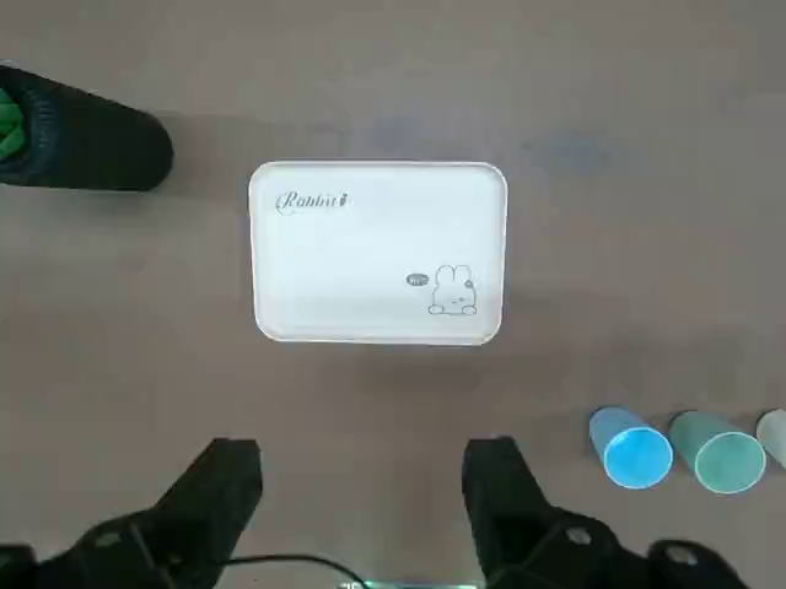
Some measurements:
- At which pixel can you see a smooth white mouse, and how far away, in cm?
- I can't find the smooth white mouse in this picture.
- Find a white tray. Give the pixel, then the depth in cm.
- (378, 253), 58.5cm
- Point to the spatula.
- I can't answer that: there isn't a spatula in the photo.
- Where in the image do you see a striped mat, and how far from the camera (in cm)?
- No striped mat in view, so I can't say.
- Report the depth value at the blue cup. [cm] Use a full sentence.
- The camera sees the blue cup at a depth of 57.5cm.
